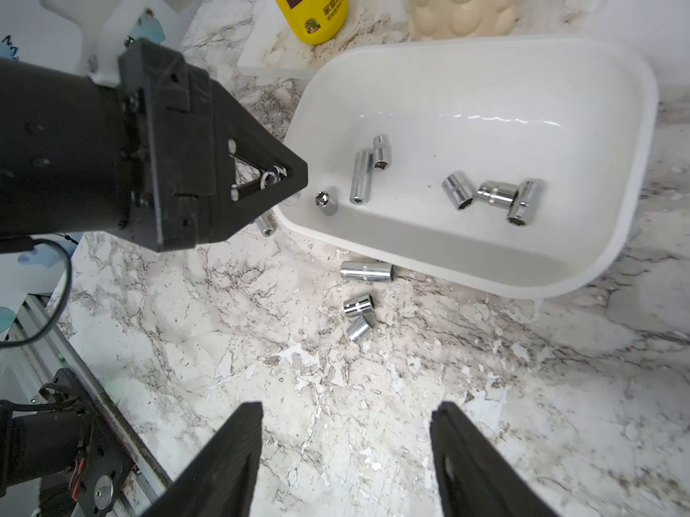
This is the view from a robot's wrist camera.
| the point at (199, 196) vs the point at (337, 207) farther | point at (337, 207) |
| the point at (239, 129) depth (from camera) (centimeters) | 13.7 |
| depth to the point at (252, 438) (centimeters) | 8.8 |
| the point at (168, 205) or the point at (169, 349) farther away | point at (169, 349) |
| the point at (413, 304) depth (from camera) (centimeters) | 24.9 |
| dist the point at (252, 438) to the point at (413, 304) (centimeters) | 18.3 |
